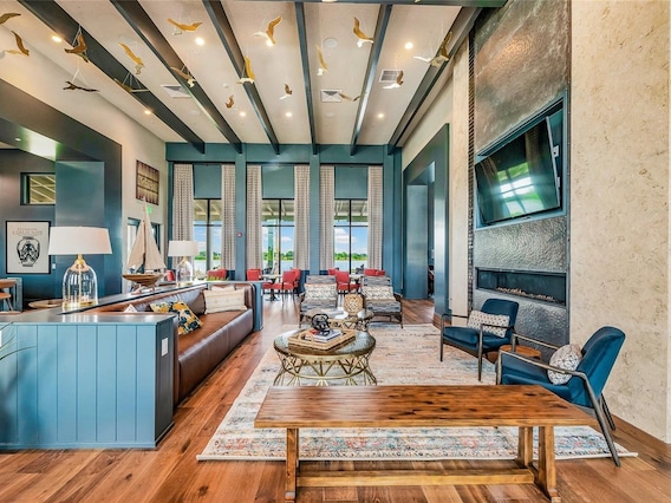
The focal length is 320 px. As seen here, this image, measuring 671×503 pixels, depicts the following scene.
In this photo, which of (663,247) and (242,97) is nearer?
(663,247)

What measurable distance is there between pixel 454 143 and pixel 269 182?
6.12m

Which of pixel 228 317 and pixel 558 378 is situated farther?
pixel 228 317

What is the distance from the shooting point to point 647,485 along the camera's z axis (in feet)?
6.04

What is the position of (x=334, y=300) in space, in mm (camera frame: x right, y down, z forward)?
(-18, 932, 6001)

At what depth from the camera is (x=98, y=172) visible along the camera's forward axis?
20.3 feet

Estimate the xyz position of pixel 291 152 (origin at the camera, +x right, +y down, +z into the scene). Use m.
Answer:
(-1.33, -2.94, 9.40)

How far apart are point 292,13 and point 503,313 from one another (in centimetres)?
458

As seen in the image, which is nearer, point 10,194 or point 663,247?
point 663,247

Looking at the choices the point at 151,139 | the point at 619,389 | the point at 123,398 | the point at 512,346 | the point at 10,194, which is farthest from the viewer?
the point at 151,139

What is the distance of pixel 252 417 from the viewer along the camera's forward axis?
2.51 meters

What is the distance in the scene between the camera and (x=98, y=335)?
84.4 inches

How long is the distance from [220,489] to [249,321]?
132 inches

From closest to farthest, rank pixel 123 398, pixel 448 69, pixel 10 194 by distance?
pixel 123 398, pixel 448 69, pixel 10 194

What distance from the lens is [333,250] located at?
9704 millimetres

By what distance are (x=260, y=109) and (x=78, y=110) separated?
10.7 ft

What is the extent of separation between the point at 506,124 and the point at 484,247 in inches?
62.0

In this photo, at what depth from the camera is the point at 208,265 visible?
9.91 metres

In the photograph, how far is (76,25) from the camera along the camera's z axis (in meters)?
4.09

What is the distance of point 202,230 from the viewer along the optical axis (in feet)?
32.4

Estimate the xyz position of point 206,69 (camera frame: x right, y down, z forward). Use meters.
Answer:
(-2.17, -3.05, 5.24)

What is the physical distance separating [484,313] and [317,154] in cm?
704

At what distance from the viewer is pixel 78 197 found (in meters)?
6.13
